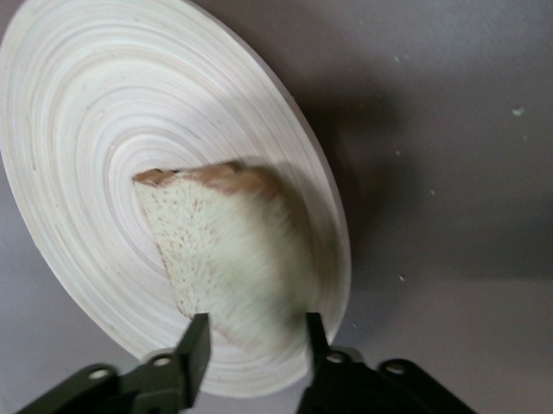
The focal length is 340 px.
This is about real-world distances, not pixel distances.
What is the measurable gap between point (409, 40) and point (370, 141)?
0.052m

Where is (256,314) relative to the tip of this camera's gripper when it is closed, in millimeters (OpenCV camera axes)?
(-2, 3, 35)

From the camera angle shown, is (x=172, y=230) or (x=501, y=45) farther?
(x=172, y=230)

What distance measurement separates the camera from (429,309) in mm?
211

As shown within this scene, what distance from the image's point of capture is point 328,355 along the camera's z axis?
0.385 feet

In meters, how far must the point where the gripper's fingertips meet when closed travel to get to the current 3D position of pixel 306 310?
0.039

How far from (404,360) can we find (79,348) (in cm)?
51.6

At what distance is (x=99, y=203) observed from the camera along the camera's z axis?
28.8 centimetres

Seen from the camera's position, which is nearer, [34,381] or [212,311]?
[212,311]

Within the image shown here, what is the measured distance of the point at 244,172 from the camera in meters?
0.180

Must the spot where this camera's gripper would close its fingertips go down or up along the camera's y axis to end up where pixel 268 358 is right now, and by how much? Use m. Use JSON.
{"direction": "down", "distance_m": 0.047}

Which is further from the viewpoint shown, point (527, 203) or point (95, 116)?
point (95, 116)

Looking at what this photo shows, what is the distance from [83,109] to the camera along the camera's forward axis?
242 mm

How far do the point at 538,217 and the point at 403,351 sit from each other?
0.407 ft

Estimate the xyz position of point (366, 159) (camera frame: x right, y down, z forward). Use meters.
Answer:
(0.050, -0.028, 0.191)

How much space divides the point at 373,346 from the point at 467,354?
6.0 cm

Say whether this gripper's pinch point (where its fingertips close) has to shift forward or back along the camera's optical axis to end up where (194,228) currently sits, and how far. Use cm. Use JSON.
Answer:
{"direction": "forward", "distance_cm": 3.3}

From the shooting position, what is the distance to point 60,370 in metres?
0.547

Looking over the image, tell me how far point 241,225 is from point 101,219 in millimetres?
181

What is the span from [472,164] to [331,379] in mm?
129

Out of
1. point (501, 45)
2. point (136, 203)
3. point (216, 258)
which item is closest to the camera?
point (501, 45)

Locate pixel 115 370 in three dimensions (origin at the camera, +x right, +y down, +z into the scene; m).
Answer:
(-0.055, 0.055, 0.111)

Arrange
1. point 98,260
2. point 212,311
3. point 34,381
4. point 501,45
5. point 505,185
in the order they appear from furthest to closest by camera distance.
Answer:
point 34,381 > point 98,260 > point 212,311 > point 505,185 > point 501,45

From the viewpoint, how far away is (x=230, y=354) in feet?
0.877

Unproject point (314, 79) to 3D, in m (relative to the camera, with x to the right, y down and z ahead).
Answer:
(0.020, -0.072, 0.186)

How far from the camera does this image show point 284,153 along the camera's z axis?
0.174m

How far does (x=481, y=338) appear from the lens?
20.3 cm
